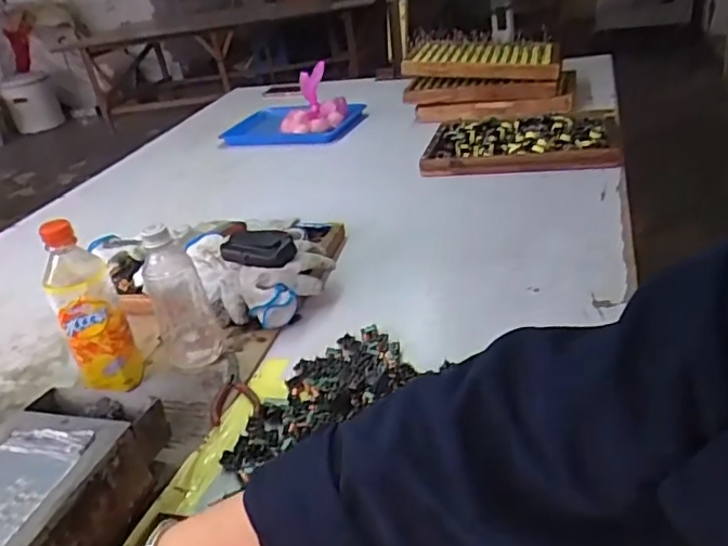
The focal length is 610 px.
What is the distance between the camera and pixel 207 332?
2.426 ft

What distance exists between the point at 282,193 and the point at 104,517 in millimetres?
1041

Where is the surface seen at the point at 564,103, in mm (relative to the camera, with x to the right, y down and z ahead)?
(430, -363, 1310)

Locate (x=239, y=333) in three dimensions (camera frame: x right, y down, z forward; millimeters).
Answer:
(-159, 77, 782)

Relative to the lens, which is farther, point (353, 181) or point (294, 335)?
point (353, 181)

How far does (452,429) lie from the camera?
0.299 meters

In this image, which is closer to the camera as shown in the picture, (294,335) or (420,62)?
(294,335)

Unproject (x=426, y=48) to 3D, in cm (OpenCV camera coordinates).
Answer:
(14.2, -51.2, 139.5)

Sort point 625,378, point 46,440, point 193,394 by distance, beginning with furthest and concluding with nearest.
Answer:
point 193,394 → point 46,440 → point 625,378

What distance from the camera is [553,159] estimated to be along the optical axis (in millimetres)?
1052

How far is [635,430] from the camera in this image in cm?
26.1

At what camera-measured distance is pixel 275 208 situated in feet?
4.895

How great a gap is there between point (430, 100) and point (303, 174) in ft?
1.099

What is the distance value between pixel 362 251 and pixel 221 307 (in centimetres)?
23.0

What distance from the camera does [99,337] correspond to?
67.7cm

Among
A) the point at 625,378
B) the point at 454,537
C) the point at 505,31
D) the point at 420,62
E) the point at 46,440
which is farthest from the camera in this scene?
the point at 505,31

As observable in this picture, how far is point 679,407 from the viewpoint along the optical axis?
0.248m

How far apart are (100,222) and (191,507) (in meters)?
1.095

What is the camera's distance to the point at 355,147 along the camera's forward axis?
1.468 m

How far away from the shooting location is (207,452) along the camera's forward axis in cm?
61.3

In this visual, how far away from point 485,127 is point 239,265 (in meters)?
0.605

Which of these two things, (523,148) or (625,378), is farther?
(523,148)

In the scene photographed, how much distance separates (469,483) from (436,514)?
24 mm
